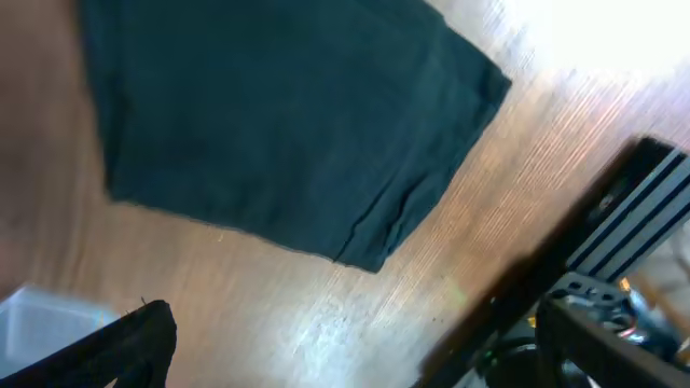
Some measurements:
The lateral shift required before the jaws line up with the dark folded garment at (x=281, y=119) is 0.032 metres to the left.
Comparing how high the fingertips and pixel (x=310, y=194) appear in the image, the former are lower.
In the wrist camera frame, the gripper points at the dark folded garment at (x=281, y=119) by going up.
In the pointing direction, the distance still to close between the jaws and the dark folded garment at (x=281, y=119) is 0.113 metres.
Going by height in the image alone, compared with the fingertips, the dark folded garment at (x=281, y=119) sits higher.
